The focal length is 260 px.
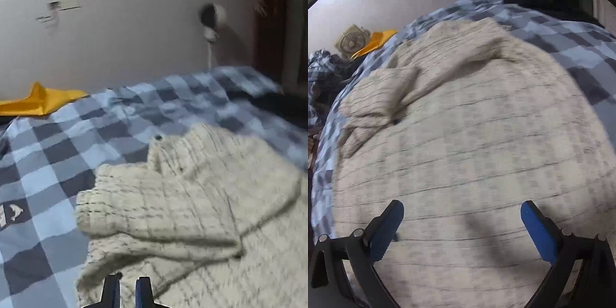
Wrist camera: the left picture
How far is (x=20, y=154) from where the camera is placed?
2.180 feet

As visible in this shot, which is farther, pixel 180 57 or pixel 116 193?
pixel 180 57

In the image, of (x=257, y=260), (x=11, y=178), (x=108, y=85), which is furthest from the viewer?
(x=108, y=85)

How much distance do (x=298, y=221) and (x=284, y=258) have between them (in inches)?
4.10

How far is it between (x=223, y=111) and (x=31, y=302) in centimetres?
80.2

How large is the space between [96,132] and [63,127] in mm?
116

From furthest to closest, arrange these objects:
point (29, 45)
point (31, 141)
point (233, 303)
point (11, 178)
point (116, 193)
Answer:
point (29, 45)
point (31, 141)
point (11, 178)
point (116, 193)
point (233, 303)

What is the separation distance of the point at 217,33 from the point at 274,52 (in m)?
0.78

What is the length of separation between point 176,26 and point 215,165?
2104 mm

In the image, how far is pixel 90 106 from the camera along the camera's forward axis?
2.860ft

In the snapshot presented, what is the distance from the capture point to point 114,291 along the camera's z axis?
0.10 metres

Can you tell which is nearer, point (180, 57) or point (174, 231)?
point (174, 231)

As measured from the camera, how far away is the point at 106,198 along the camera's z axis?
44.1 cm

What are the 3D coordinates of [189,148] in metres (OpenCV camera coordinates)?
(0.081, -0.013, 0.599)

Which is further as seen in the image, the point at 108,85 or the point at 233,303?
the point at 108,85

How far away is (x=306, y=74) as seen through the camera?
3.13 m

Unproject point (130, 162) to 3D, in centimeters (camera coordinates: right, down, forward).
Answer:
(-5.5, 2.0, 61.6)

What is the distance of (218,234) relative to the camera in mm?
405

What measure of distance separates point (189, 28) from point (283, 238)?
2.37 m

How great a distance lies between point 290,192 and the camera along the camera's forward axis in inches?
19.88

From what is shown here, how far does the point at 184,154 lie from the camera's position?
58.3 cm

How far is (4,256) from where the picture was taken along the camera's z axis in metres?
0.38

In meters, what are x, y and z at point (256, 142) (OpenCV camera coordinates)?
(0.266, -0.040, 0.657)
